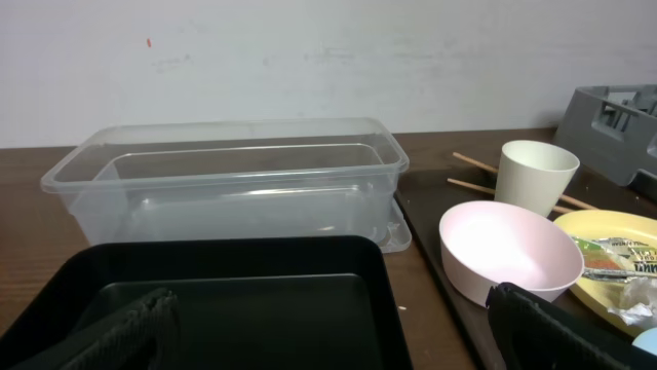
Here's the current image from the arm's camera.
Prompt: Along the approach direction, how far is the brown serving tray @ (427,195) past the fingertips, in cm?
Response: 32.3 cm.

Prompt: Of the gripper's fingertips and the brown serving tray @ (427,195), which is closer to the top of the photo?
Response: The brown serving tray @ (427,195) is nearer the top of the photo than the gripper's fingertips.

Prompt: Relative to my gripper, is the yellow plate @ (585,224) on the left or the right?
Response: Easy: right.

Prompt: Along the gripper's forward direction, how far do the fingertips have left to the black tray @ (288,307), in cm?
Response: Around 14.3 cm forward.

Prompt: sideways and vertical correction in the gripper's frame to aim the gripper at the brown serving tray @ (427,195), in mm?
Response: You'd move 128 mm to the right and 135 mm down.

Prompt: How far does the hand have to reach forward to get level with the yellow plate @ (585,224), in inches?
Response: The yellow plate @ (585,224): 9.8 in.

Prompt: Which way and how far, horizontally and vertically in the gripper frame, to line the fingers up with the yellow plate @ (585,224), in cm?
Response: To line the gripper up with the yellow plate @ (585,224) in its own frame, it should move 29.0 cm to the right and 13.3 cm down.

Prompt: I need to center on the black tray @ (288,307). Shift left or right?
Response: Looks like left.

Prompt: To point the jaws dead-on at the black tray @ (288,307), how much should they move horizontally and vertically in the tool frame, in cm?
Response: Aligning the claw with the black tray @ (288,307) in the gripper frame takes 3.6 cm to the left and 15.1 cm down.

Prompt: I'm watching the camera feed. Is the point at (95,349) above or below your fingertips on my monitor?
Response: In the picture, the point at (95,349) is below the fingertips.

